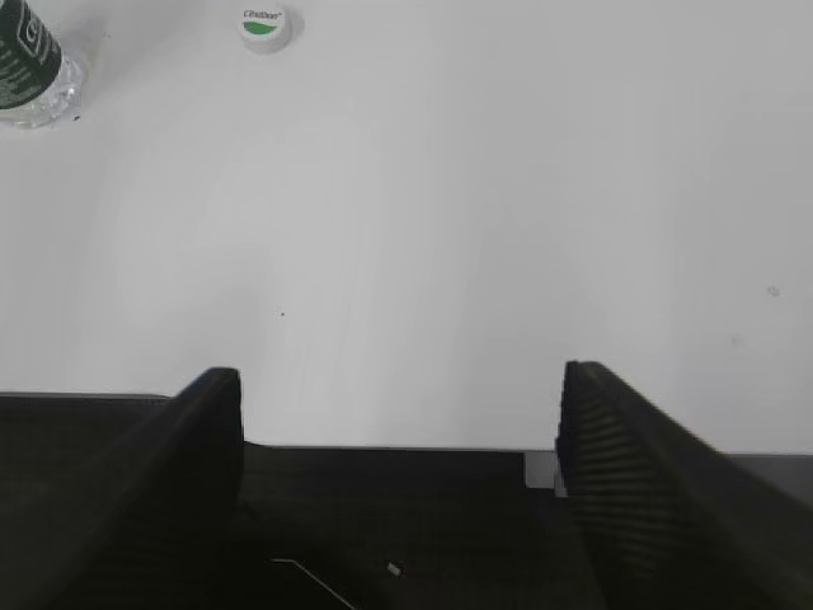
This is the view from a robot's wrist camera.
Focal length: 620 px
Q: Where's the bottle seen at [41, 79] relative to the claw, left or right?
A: Left
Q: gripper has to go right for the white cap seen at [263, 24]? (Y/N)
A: N
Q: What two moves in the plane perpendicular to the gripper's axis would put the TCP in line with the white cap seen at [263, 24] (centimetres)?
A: Left by 7.7 centimetres, then up by 5.8 centimetres
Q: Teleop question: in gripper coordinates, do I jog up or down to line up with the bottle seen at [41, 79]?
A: Up
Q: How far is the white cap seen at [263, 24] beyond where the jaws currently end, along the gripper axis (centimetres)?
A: 30.7 centimetres
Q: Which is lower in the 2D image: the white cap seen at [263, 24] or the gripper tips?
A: The gripper tips
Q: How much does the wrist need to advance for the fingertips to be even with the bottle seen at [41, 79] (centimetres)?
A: 26.0 centimetres
